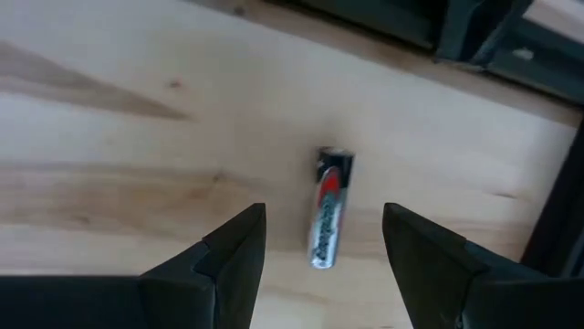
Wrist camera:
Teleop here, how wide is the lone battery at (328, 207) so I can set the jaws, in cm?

1.1 cm

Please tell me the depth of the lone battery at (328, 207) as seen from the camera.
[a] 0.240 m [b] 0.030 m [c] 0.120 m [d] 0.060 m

[c] 0.120 m

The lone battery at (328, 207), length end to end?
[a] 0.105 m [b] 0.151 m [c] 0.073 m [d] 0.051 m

[d] 0.051 m

